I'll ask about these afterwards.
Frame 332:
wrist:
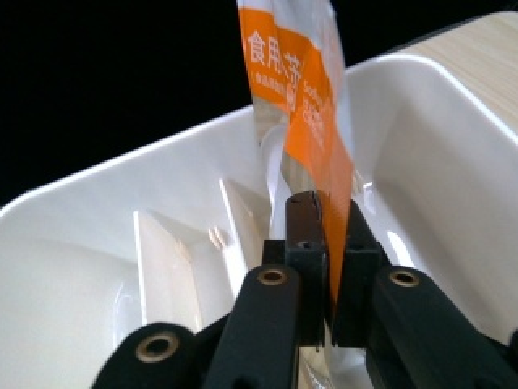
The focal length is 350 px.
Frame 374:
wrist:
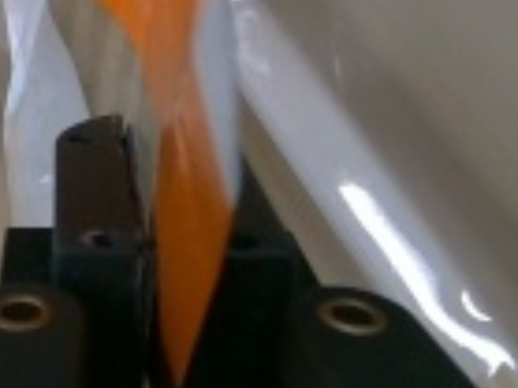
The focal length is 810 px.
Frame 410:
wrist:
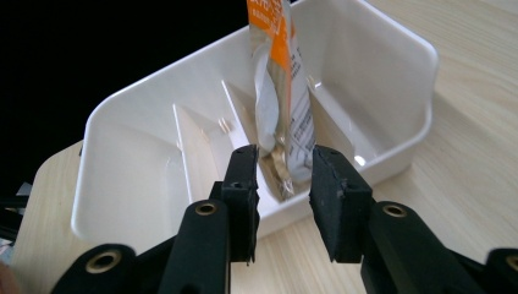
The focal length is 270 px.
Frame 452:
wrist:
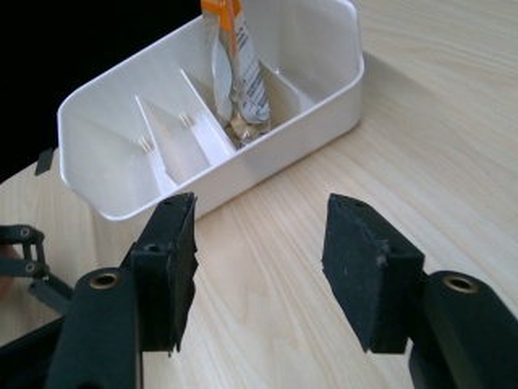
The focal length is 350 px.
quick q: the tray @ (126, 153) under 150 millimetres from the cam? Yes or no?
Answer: no
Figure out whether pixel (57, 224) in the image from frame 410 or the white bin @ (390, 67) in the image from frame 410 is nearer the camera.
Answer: It looks like the white bin @ (390, 67) in the image from frame 410 is nearer.
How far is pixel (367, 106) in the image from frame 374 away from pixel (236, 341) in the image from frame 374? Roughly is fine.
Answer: The distance is about 147 millimetres.
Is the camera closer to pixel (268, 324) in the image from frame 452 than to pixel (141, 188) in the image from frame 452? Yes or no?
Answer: yes
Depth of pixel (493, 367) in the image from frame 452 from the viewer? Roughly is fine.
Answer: 52 millimetres from the camera.
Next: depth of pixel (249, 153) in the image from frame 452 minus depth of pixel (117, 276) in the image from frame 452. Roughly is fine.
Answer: About 186 millimetres.
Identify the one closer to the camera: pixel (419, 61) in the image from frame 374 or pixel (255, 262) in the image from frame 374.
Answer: pixel (255, 262) in the image from frame 374
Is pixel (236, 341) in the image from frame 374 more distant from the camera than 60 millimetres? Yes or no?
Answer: yes
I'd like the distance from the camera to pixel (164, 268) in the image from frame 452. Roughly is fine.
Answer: Close to 69 millimetres.
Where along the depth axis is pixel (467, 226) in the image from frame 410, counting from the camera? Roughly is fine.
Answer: Roughly 171 millimetres.
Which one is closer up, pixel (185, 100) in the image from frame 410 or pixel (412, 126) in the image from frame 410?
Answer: Pixel (412, 126) in the image from frame 410 sits closer.
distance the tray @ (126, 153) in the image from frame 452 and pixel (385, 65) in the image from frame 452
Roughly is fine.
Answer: 266 millimetres or so.
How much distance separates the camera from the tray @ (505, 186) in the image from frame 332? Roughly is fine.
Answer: About 139 millimetres from the camera.
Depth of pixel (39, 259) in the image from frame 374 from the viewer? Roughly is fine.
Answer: 85 millimetres from the camera.
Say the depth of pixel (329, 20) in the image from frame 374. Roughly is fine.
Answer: I'd estimate 227 millimetres.
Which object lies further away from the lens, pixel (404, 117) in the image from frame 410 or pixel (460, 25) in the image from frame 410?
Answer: It would be pixel (460, 25) in the image from frame 410.
